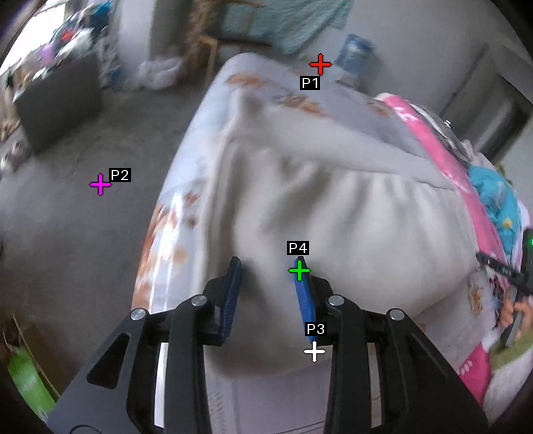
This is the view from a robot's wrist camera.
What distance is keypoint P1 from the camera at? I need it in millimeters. 1521
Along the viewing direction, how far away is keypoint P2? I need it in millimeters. 620
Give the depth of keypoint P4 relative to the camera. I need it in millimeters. 110
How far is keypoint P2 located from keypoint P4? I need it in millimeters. 876
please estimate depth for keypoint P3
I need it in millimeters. 109
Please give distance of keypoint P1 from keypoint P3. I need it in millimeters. 2100
